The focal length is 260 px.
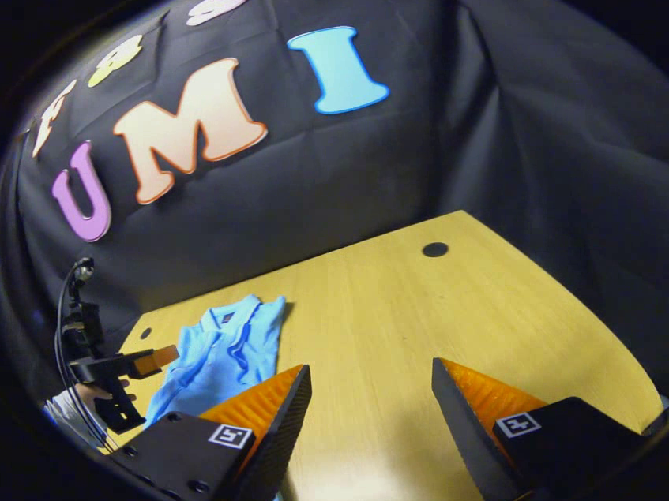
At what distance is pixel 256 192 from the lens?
1.800ft

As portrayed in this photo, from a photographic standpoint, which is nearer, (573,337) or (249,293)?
(573,337)

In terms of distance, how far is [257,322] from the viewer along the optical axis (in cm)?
47.0

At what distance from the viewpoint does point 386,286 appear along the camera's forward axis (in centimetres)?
43.7

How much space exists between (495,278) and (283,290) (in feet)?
1.402

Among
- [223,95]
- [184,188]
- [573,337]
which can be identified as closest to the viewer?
[573,337]

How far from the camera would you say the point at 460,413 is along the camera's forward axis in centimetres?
7.7

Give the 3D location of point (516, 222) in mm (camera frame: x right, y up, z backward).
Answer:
(566, 109, -639)

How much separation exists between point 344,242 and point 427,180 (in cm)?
27.3

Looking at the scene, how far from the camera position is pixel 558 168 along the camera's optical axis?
1.321ft

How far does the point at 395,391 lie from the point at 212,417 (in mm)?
240

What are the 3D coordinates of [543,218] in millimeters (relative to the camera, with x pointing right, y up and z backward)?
(579, 110, -525)

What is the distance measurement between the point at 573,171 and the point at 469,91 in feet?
1.139

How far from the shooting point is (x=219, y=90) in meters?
0.429

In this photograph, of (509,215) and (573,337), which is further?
(509,215)

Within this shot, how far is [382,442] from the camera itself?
19.4cm

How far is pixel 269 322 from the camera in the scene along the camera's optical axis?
43.6 cm

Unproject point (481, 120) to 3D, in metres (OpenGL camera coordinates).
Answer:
(0.371, 0.400, -0.502)

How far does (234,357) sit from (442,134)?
2.285 feet

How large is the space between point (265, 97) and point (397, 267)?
20.19 inches

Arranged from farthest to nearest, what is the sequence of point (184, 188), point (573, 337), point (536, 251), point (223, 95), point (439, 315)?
point (536, 251) > point (184, 188) > point (223, 95) > point (439, 315) > point (573, 337)

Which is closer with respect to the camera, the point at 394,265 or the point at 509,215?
the point at 394,265

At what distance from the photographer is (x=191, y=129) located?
45.8 centimetres
